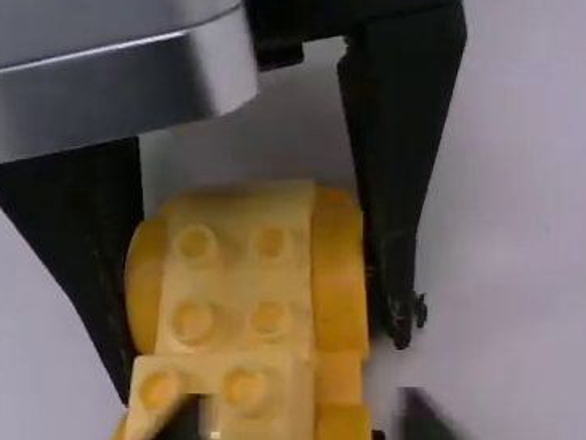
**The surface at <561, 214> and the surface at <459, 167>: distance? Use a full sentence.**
Between the surface at <561, 214> and the surface at <459, 167>, the distance is 1.2 inches.

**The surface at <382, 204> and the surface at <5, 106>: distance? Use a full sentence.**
Between the surface at <382, 204> and the surface at <5, 106>, the distance is 2.9 inches.

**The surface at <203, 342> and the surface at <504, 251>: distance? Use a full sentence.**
Between the surface at <203, 342> and the surface at <504, 251>, the distance is 3.4 inches.

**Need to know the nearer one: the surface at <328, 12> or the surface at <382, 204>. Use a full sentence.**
Of the two, the surface at <328, 12> and the surface at <382, 204>, the one nearest the camera is the surface at <328, 12>.

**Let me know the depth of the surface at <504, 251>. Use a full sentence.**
Relative to the camera, the surface at <504, 251> sits at a depth of 6.6 inches.

